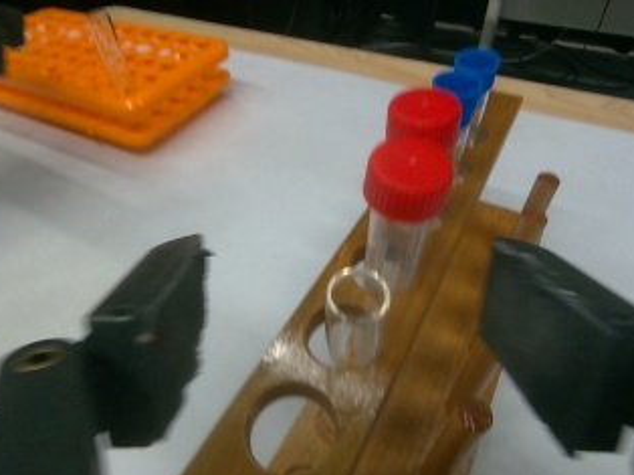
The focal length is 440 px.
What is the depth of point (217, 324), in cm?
23.3
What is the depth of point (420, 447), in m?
0.17
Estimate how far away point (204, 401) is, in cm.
20.4
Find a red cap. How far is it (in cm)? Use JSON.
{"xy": [408, 168], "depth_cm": 10.4}
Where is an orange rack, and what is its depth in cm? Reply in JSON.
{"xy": [55, 85], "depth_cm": 34.1}
